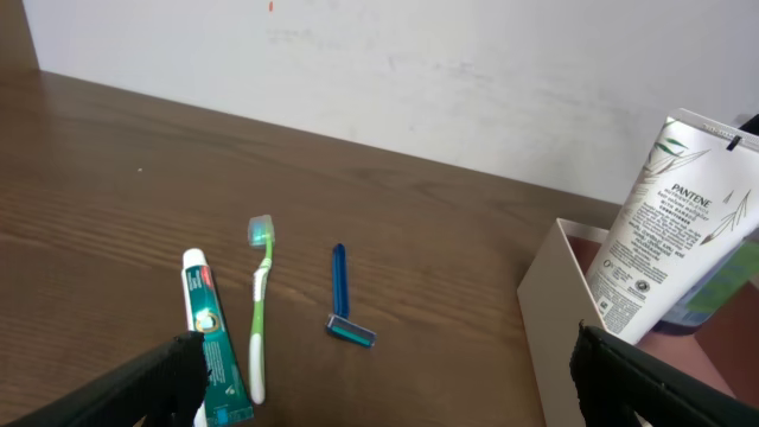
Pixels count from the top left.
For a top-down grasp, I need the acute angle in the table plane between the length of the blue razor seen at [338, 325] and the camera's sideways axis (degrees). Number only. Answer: 71
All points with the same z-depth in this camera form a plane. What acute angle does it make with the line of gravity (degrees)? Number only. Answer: 32
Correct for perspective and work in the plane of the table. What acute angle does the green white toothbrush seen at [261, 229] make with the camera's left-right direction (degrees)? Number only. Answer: 74
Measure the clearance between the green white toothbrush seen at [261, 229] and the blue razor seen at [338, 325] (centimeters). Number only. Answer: 5
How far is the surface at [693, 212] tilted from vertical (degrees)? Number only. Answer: 9
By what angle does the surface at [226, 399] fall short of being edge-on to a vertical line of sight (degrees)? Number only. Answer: 73
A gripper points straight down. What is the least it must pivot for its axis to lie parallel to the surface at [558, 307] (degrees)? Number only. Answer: 1
